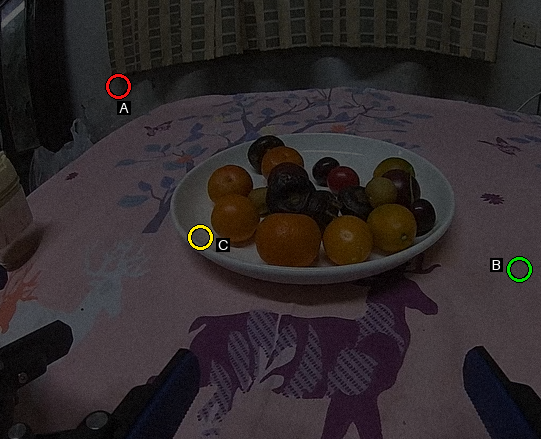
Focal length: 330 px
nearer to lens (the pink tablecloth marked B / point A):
the pink tablecloth marked B
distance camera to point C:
26.9 centimeters
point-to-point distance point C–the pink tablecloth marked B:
25.9 centimeters
